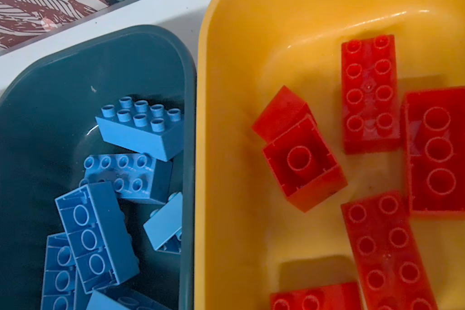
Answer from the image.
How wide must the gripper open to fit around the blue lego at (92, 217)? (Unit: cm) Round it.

4cm

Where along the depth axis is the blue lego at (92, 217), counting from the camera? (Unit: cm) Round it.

20cm

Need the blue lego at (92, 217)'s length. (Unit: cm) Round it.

7cm

